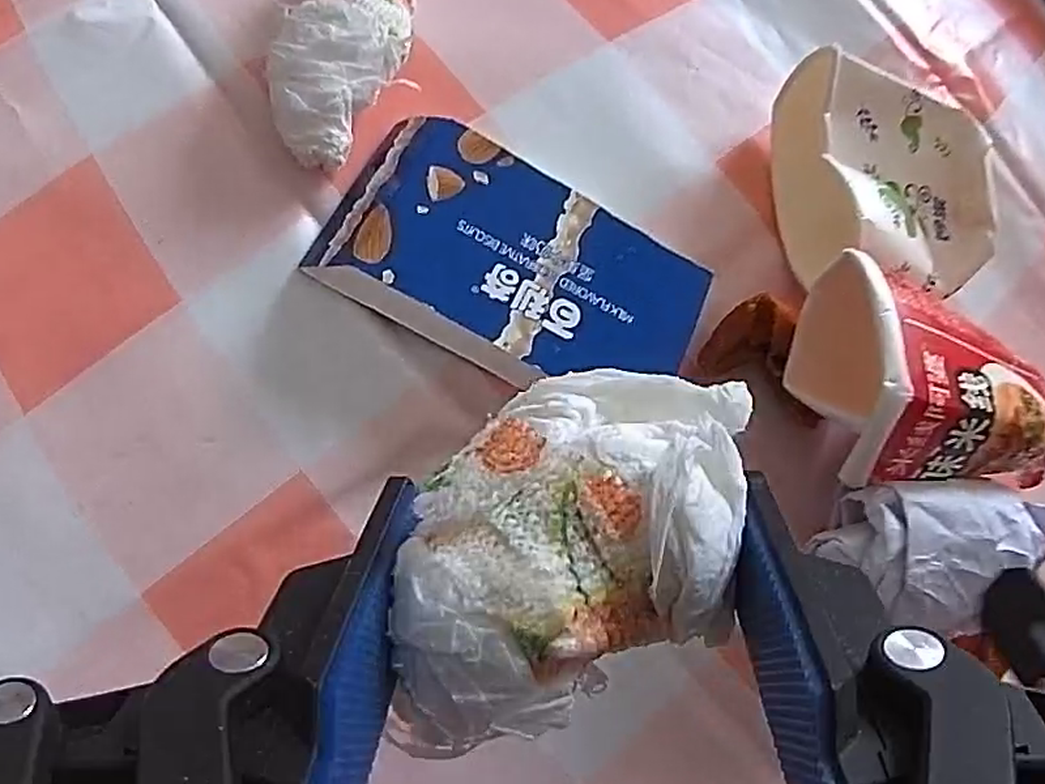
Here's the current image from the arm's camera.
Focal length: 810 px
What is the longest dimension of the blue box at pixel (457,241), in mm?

103 millimeters

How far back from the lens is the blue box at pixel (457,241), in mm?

210 millimeters

